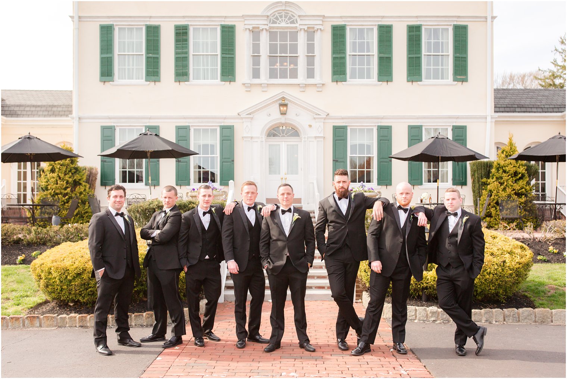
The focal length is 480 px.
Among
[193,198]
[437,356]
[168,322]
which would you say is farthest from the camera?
[193,198]

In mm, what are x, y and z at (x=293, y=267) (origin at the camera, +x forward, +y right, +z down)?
(5297, 110, 866)

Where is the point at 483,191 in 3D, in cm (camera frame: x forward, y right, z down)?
(1391, 581, 7)

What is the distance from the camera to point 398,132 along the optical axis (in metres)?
14.4

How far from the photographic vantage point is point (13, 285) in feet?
25.5

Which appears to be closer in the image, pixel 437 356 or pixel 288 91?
pixel 437 356

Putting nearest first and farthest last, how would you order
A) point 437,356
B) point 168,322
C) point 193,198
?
point 437,356 → point 168,322 → point 193,198

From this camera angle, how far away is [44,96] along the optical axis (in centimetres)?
1819

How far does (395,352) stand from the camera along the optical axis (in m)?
5.23

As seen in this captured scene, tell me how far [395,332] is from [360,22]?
37.2 ft

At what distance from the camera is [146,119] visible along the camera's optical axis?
14312 mm

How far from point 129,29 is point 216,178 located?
17.1 ft

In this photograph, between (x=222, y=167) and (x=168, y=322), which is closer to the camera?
(x=168, y=322)

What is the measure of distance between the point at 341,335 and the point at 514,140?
1305cm

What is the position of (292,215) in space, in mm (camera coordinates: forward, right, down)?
(5406, 99, 293)

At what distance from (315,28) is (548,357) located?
11508 mm

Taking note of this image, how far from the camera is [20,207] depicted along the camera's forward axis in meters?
14.0

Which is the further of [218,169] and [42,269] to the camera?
[218,169]

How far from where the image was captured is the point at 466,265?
5.17 meters

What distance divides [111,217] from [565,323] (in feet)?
19.5

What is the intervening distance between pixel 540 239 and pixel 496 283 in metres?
4.67

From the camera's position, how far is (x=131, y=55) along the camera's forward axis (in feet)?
47.3

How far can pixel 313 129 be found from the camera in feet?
46.8
